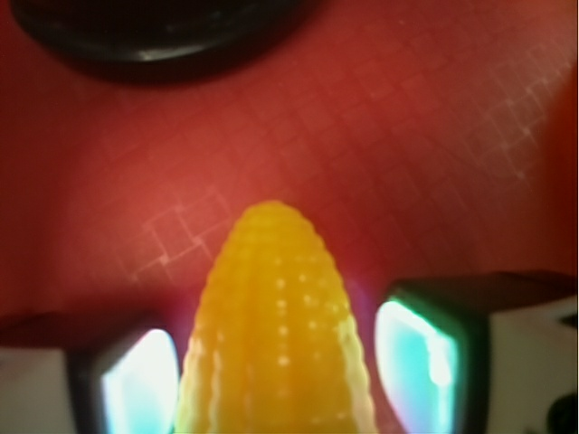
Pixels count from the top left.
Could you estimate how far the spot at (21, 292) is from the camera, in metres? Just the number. 0.077
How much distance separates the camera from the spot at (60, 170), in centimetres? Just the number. 7.9
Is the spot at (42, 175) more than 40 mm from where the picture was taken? yes
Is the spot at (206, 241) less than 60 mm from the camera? no
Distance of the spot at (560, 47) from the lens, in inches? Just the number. 3.3
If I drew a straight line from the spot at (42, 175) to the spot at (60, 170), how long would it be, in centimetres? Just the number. 0.6
